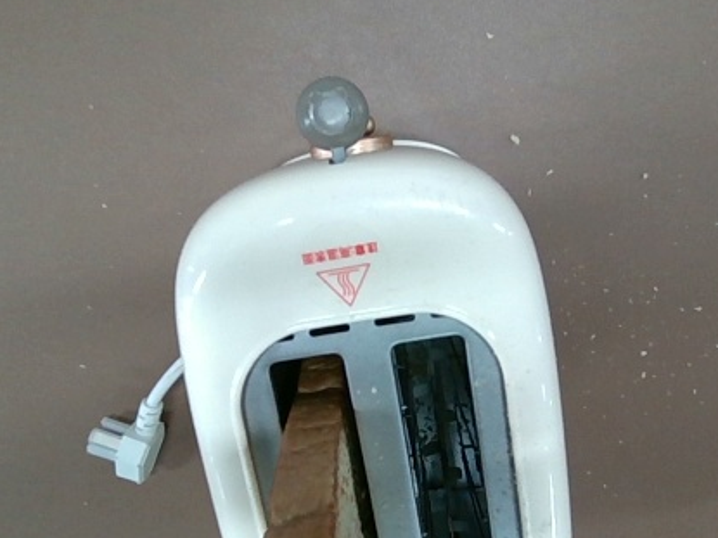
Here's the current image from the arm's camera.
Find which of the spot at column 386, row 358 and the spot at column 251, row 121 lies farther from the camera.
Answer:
the spot at column 251, row 121
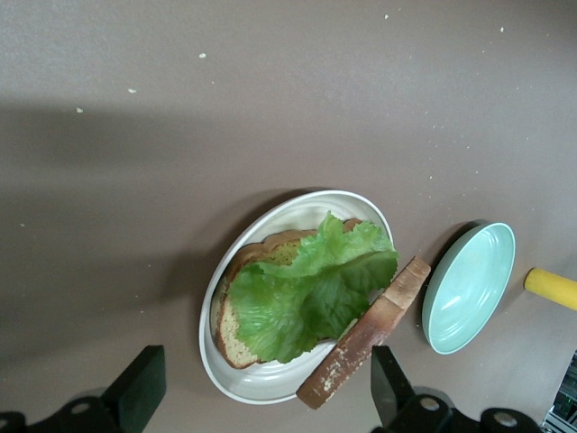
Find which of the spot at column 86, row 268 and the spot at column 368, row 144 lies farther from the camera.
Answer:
the spot at column 368, row 144
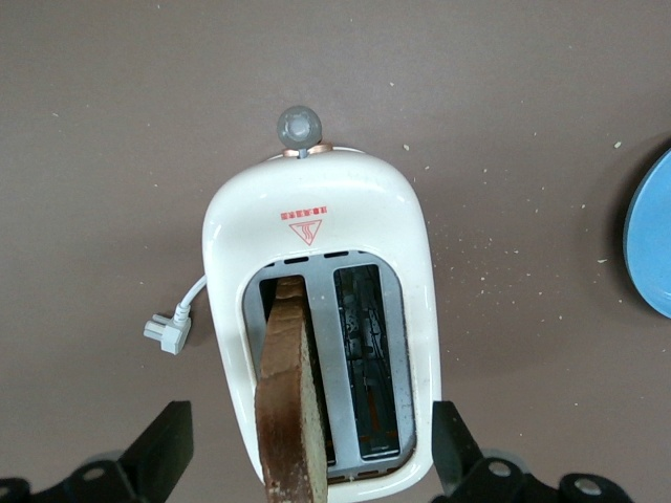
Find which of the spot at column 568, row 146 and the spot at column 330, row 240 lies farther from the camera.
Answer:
the spot at column 568, row 146
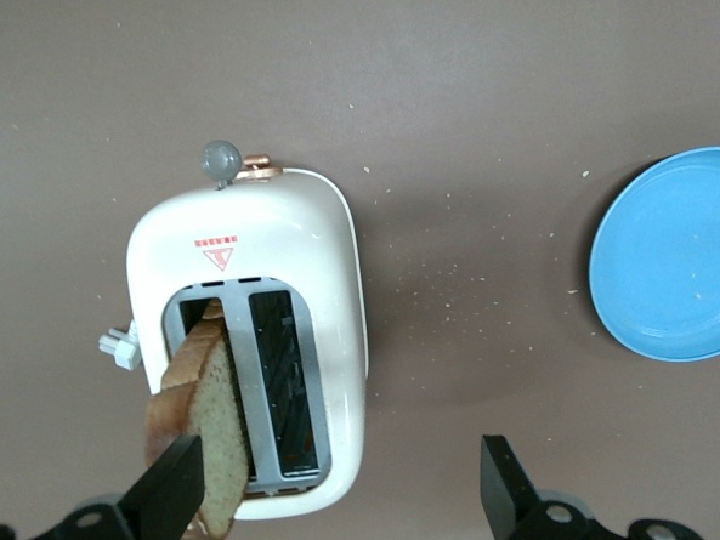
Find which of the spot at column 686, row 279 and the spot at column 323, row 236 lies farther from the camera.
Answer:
the spot at column 686, row 279
